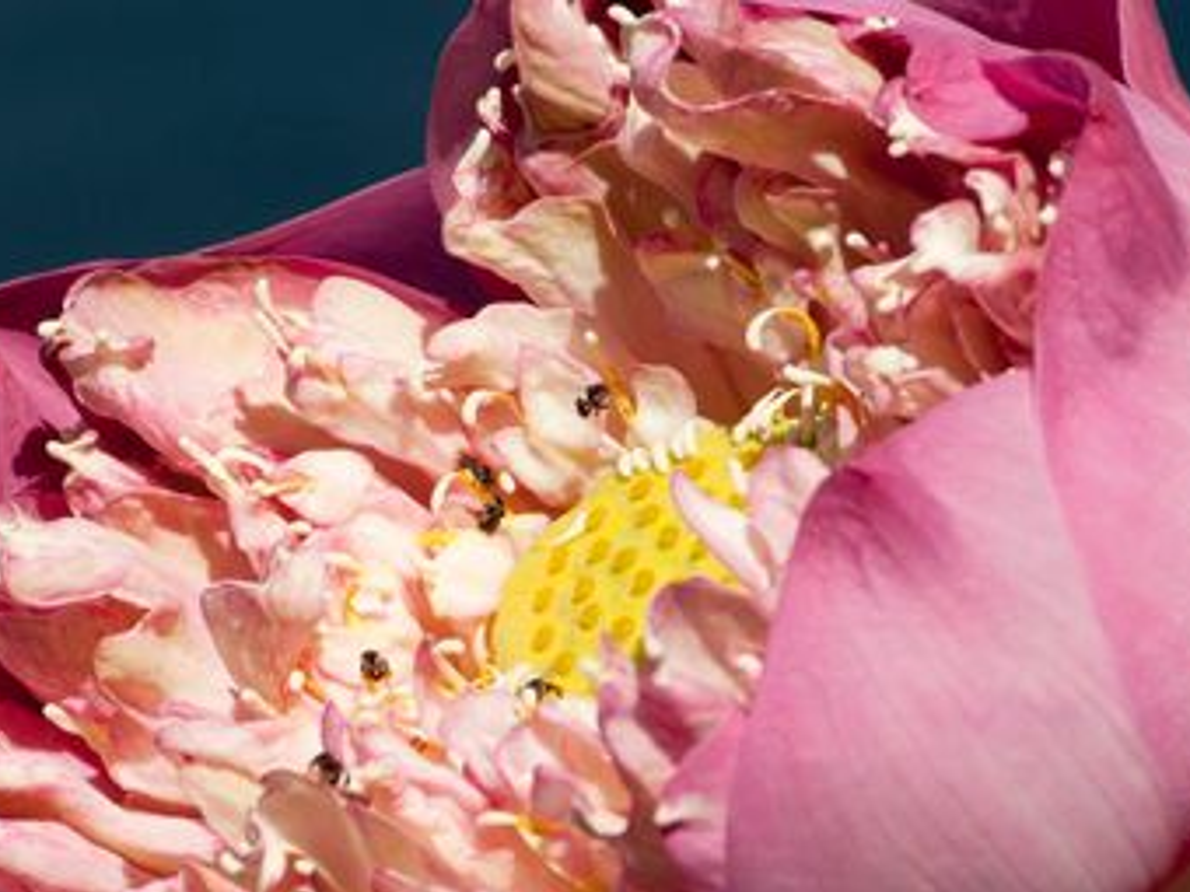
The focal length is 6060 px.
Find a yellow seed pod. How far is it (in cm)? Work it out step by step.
Pixel: (607, 568)
Endpoints: (502, 669), (729, 442)
Size in pixels = √((729 - 502)² + (669 - 442)²) = 321 px
Real size ≈ 3.1 cm
Depth = focal length · real size / size in pixels = 6060 · 3.1 / 321 = 58.5 cm
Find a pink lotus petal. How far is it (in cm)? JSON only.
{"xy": [939, 704], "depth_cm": 47.5}
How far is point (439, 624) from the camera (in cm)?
59.7
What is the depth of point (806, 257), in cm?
55.3
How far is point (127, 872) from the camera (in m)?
0.587
